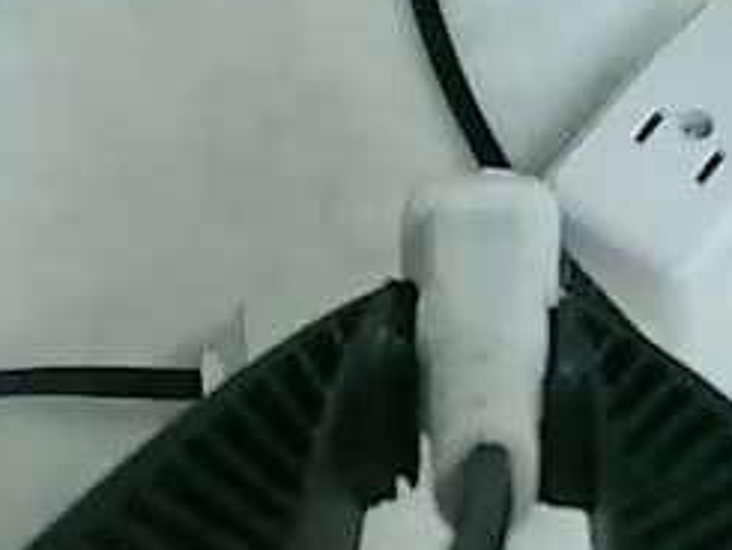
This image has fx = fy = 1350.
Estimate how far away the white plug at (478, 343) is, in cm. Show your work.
Actual size ~ 1.2 cm
Edges: (416, 343), (548, 343)
Apparent size = 548 - 416 = 132 px
Depth = focal length * actual size / apparent size = 1350 * 1.2 / 132 = 12.3 cm
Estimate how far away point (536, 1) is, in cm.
26.7
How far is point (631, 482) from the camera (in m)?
0.106
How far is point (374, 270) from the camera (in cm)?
24.6
